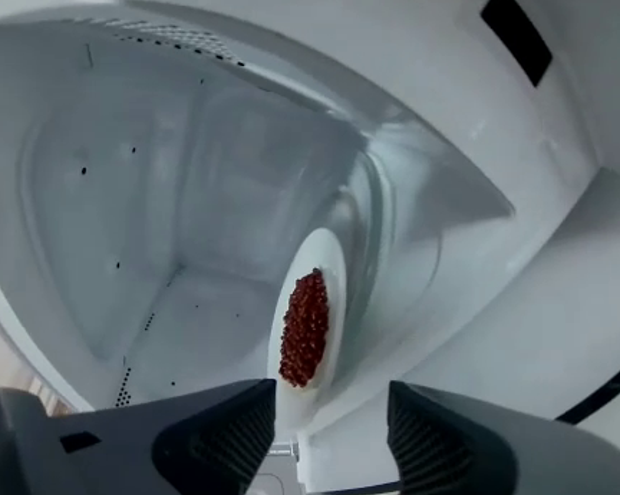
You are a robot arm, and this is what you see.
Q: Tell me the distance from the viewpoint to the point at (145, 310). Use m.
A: around 0.302 metres
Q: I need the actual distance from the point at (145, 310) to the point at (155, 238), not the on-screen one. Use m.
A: around 0.115 metres
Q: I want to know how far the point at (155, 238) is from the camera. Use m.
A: around 0.310 metres
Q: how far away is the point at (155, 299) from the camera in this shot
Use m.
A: around 0.329 metres
